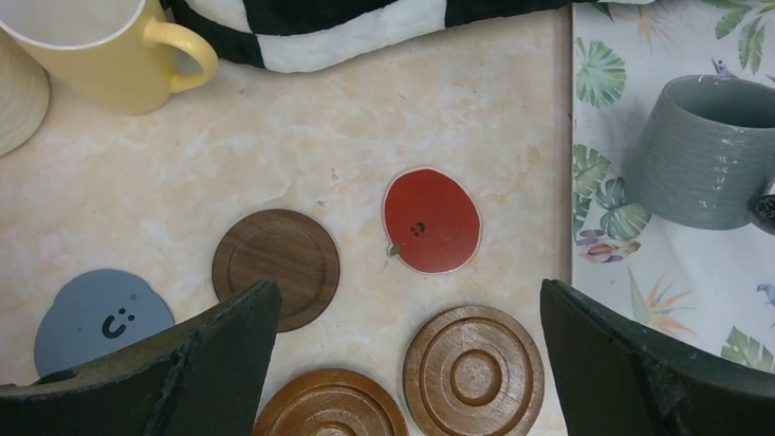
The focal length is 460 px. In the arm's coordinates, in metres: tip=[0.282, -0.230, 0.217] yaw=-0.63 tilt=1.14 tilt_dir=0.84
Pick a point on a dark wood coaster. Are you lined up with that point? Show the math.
Dark wood coaster: at (330, 434)
Where the gripper would land if lowered vertically: (350, 321)
Error right in the image ≈ -0.012 m
Error up in the image ≈ -0.077 m
Image right, in the arm's axes = (cos(yaw), sin(yaw)) = (cos(-0.63), sin(-0.63)) = (0.808, -0.589)
Image up, in the arm's axes = (-sin(yaw), cos(yaw)) = (0.589, 0.808)
Move = error right × image right + error up × image up = -0.012 × (0.808, -0.589) + (-0.077) × (0.589, 0.808) = (-0.055, -0.055) m
Goal = tip + move = (0.282, -0.230) + (-0.055, -0.055) = (0.227, -0.285) m
Length of the move = √((-0.055)² + (-0.055)²) = 0.078 m
Lined up (within 0.02 m)? 0.078 ≥ 0.02, so no
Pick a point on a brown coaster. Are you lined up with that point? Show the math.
Brown coaster: at (277, 248)
Where the gripper would land if lowered vertically: (350, 321)
Error right in the image ≈ -0.056 m
Error up in the image ≈ 0.051 m
Image right, in the arm's axes = (cos(yaw), sin(yaw)) = (cos(-0.63), sin(-0.63)) = (0.808, -0.589)
Image up, in the arm's axes = (-sin(yaw), cos(yaw)) = (0.589, 0.808)
Move = error right × image right + error up × image up = -0.056 × (0.808, -0.589) + 0.051 × (0.589, 0.808) = (-0.015, 0.074) m
Goal = tip + move = (0.282, -0.230) + (-0.015, 0.074) = (0.267, -0.156) m
Length of the move = √((-0.015)² + 0.074²) = 0.076 m
Lined up (within 0.02 m)? 0.076 ≥ 0.02, so no
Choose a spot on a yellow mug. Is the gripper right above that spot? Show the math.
Yellow mug: at (85, 20)
Where the gripper would land if lowered vertically: (350, 321)
Error right in the image ≈ -0.185 m
Error up in the image ≈ 0.187 m
Image right, in the arm's axes = (cos(yaw), sin(yaw)) = (cos(-0.63), sin(-0.63)) = (0.808, -0.589)
Image up, in the arm's axes = (-sin(yaw), cos(yaw)) = (0.589, 0.808)
Move = error right × image right + error up × image up = -0.185 × (0.808, -0.589) + 0.187 × (0.589, 0.808) = (-0.039, 0.260) m
Goal = tip + move = (0.282, -0.230) + (-0.039, 0.260) = (0.243, 0.030) m
Length of the move = √((-0.039)² + 0.260²) = 0.263 m
Lined up (within 0.02 m)? 0.263 ≥ 0.02, so no
